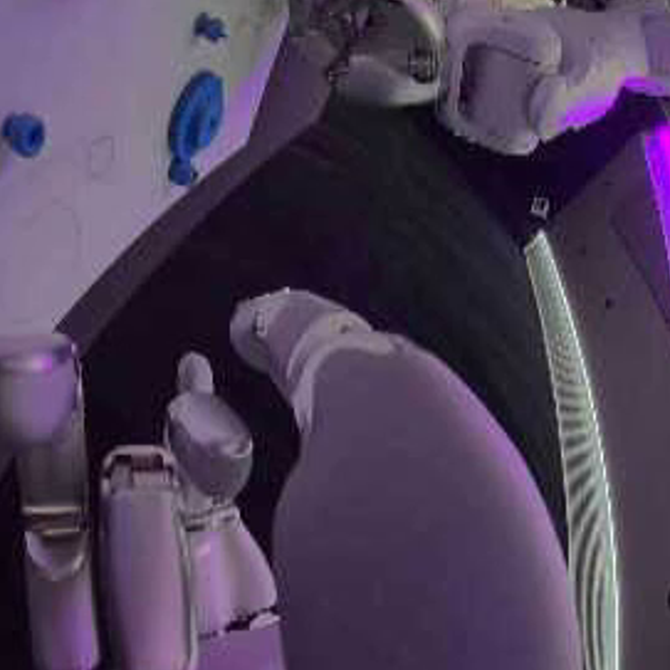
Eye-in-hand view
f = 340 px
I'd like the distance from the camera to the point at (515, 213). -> 236.0 cm
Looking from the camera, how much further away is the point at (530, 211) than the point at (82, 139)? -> 220.4 cm
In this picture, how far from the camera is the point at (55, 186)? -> 13.8 cm
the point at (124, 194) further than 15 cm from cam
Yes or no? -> yes
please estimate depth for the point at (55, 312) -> 18.4 cm
